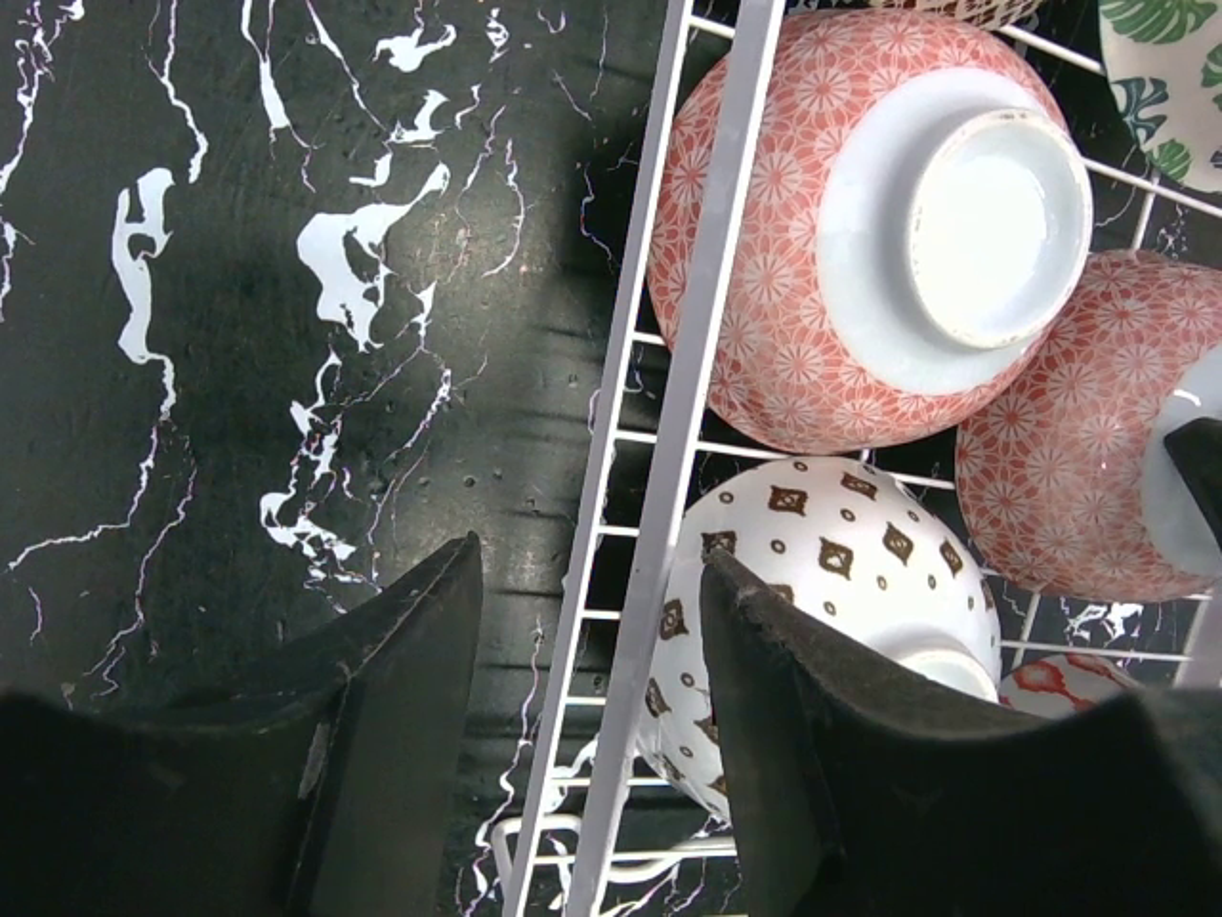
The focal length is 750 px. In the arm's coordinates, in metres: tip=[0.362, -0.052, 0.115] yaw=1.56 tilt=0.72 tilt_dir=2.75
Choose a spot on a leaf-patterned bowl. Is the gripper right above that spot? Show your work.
Leaf-patterned bowl: at (1159, 42)
Where the gripper would land: (499, 462)
Gap right in the image ~ 0.179 m
Gap up in the image ~ 0.122 m
Image right, in the arm's axes = (cos(yaw), sin(yaw)) = (cos(1.56), sin(1.56)) = (0.011, 1.000)
Image up, in the arm's axes = (-sin(yaw), cos(yaw)) = (-1.000, 0.011)
Move = gap right * image right + gap up * image up = 0.179 * (0.011, 1.000) + 0.122 * (-1.000, 0.011) = (-0.120, 0.180) m
Goal = tip + move = (0.362, -0.052) + (-0.120, 0.180) = (0.242, 0.128) m
Length of the move = sqrt((-0.120)**2 + 0.180**2) = 0.216 m
Lined up (within 0.02 m)? 0.216 >= 0.02, so no
